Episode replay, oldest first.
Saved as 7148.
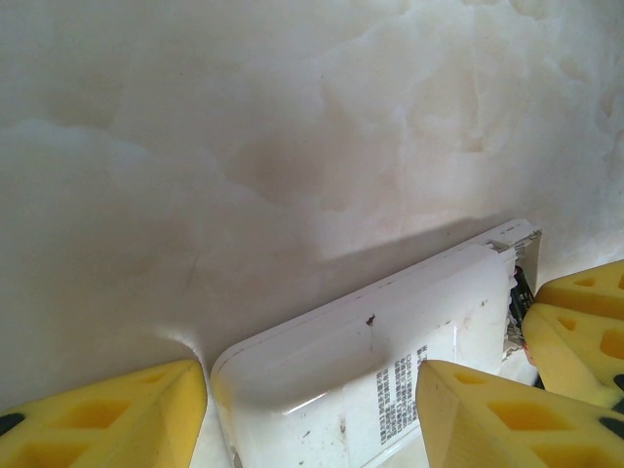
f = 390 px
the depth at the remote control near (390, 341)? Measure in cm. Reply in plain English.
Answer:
Roughly 9.9 cm from the viewpoint.
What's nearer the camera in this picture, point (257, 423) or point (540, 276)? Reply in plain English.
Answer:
The closer one is point (257, 423).
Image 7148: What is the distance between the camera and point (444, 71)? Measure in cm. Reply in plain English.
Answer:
The camera is 10.8 cm from point (444, 71).
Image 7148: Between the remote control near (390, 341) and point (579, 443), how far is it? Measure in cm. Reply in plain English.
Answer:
Somewhere around 4.6 cm.
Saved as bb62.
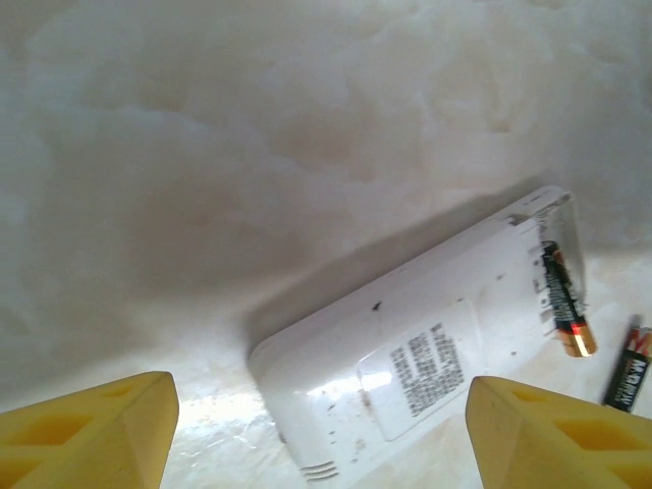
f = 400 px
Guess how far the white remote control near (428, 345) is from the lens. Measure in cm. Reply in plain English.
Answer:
That's 12.0 cm.
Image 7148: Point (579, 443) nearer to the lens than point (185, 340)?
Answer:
yes
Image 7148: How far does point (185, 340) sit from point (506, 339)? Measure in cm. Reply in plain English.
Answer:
Roughly 10.9 cm.
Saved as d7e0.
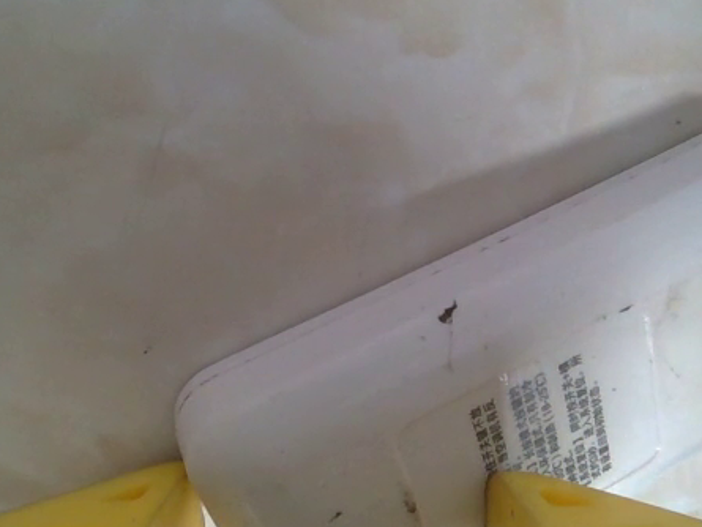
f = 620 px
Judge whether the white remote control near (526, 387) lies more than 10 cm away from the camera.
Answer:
no
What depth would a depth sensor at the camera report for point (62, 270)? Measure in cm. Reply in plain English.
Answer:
It's roughly 7.6 cm from the lens.
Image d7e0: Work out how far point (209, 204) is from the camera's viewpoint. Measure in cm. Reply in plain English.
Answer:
Around 8.0 cm.
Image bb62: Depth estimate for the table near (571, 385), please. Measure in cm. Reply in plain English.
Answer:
Close to 17.7 cm.
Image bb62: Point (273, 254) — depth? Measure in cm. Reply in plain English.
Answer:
Somewhere near 11.5 cm.
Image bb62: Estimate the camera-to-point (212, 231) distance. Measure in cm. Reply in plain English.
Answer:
10.8 cm from the camera.
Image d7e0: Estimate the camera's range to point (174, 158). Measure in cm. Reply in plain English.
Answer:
It's 7.7 cm away.
